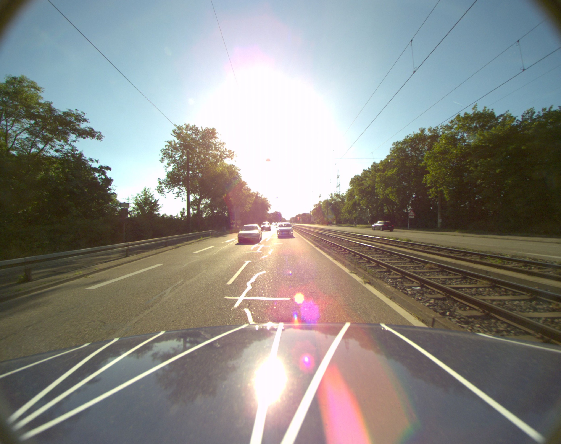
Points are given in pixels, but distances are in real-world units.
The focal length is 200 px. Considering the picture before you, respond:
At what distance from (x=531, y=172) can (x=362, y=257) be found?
20.8 metres

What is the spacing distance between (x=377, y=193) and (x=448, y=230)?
2057 centimetres

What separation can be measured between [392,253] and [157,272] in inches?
390

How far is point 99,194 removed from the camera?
51.6ft

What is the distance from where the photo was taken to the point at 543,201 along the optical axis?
55.6 feet

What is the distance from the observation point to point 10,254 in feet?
25.3

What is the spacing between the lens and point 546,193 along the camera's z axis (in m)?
16.8

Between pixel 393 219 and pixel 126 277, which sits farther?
pixel 393 219

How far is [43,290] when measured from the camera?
5105 mm

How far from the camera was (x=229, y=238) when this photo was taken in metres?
21.8

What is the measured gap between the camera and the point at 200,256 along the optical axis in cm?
1029

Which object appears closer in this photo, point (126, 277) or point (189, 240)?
point (126, 277)

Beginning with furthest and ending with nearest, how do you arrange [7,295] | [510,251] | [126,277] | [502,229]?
[502,229] > [510,251] > [126,277] > [7,295]

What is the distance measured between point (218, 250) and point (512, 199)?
26134 millimetres

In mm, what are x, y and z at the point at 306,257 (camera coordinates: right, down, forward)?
(1201, 1578, 9491)

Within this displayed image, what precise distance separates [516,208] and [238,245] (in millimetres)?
25694

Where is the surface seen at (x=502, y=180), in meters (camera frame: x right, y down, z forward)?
(21.01, -4.19, 18.76)

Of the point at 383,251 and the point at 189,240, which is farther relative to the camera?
the point at 189,240

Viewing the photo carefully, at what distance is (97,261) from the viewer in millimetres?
8686

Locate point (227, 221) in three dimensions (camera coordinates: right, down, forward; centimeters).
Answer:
(-1646, -74, 5981)

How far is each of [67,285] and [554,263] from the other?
16849mm

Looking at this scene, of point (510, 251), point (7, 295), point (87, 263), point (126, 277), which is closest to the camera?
point (7, 295)

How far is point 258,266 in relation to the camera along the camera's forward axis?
7.55 meters
